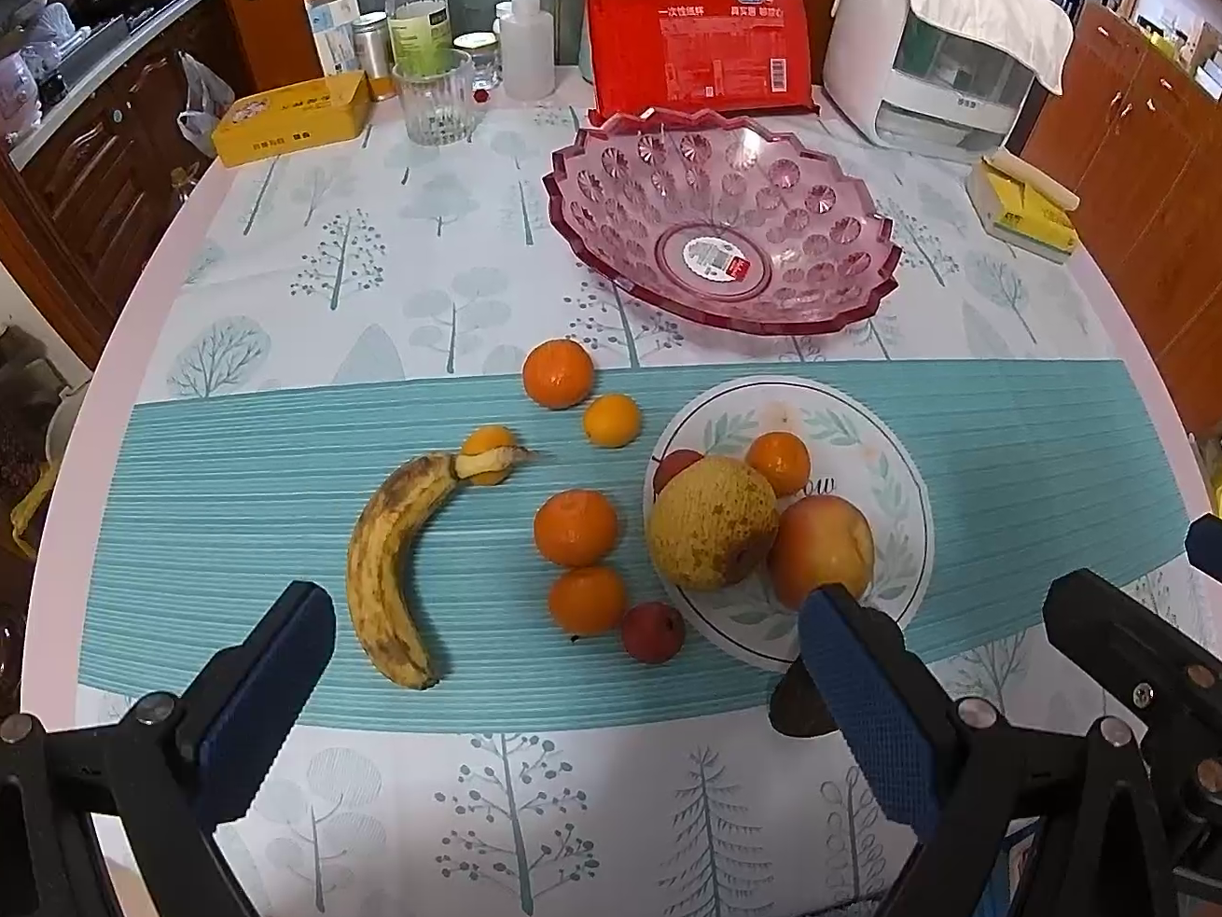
Input: Set the gripper width for the small orange mandarin near (587, 602): how wide is it? Give it in millimetres.
Output: About 40 millimeters, judging by the image.
Input: Which has more distance from the camera: the small orange mandarin near (587, 602) or the yellow carton near (322, 109)?
Output: the yellow carton
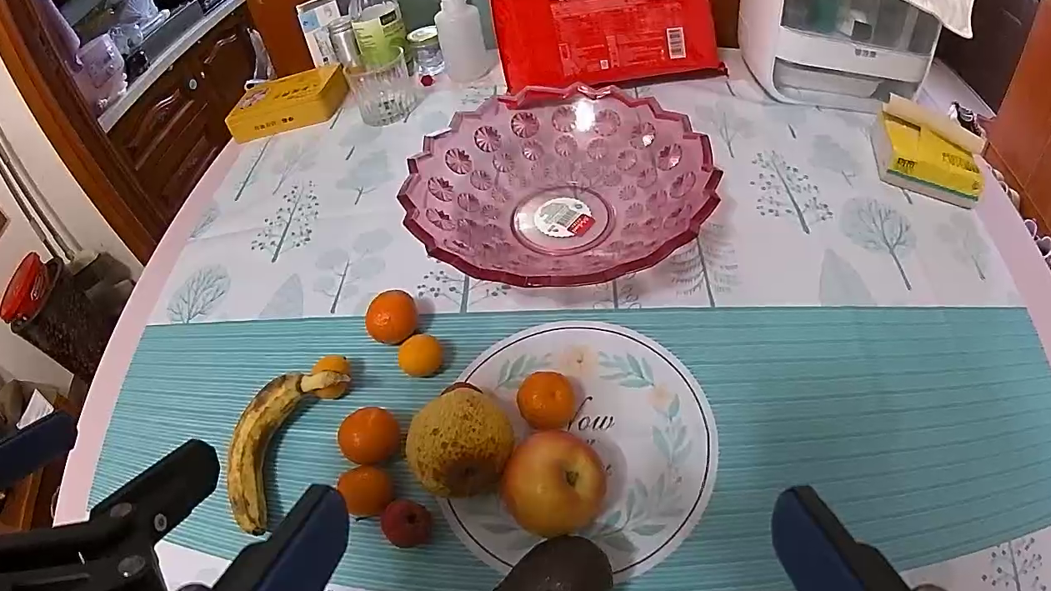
Input: Set the gripper width for the apple near (551, 490): how wide is it? Give it in millimetres.
Output: About 62 millimeters, judging by the image.
Input: Which has more distance from the camera: the dark brown round fruit near (407, 524) or the pink fruit bowl?
Output: the pink fruit bowl
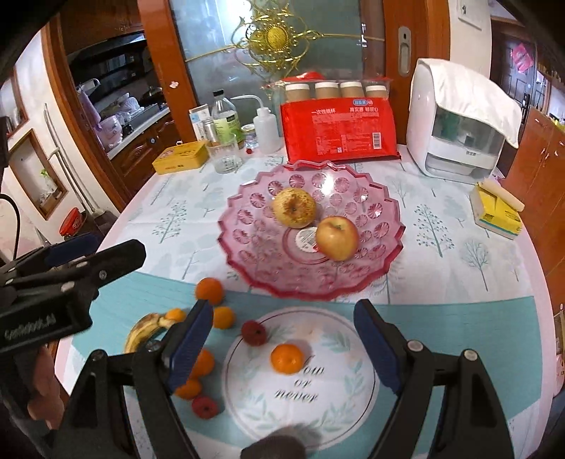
Input: Which has more distance from the camera: the apple near (336, 233) or the plate near (261, 249)?
Output: the plate
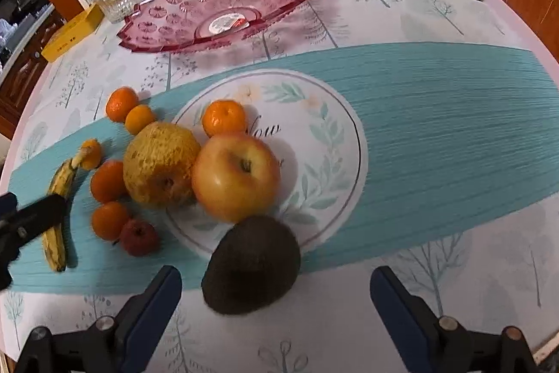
Input: Which has more distance from the camera: the dark brown round fruit near (254, 265) or the banana near (61, 184)?
Output: the banana
